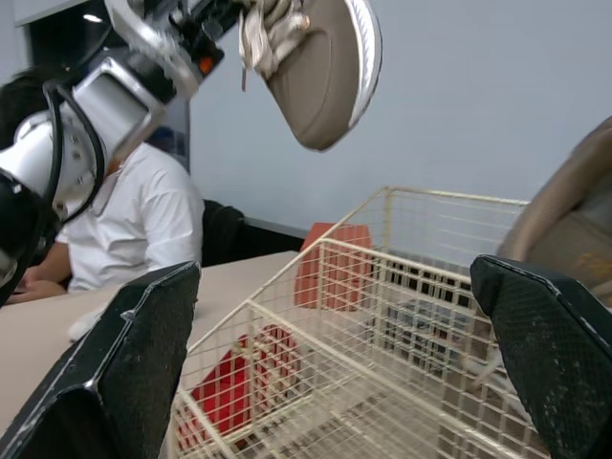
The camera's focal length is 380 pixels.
Depth-wise, of the spot at (85, 136) and the spot at (593, 246), the nearer is the spot at (593, 246).
Between the spot at (605, 285) and the spot at (178, 268), the greater distance from the camera belongs to the spot at (605, 285).
The distance between the lens and the spot at (603, 165) is 15.6 centimetres.
